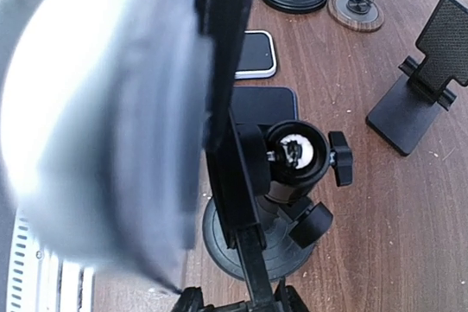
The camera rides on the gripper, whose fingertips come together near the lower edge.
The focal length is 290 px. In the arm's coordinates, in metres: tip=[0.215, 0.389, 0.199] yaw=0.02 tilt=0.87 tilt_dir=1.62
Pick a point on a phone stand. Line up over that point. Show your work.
Phone stand: at (458, 44)
Spot straight below the gripper: (239, 299)
Offset right in the picture ≈ 0.204 m
Offset up in the picture ≈ 0.177 m
Picture right, in the arm's axes = (cos(yaw), sin(yaw)) = (cos(0.02), sin(0.02)) = (1.000, 0.020)
Picture up, in the arm's axes = (-sin(yaw), cos(yaw)) = (-0.020, 1.000)
Move = offset right * picture right + offset up * picture up = 0.204 * (1.000, 0.020) + 0.177 * (-0.020, 1.000) = (0.200, 0.181) m
New position = tip + move = (0.215, 0.389) + (0.200, 0.181) = (0.415, 0.570) m
Distance to move = sqrt(0.200^2 + 0.181^2) = 0.270 m
Already lined up (within 0.02 m)? 0.270 >= 0.02, so no
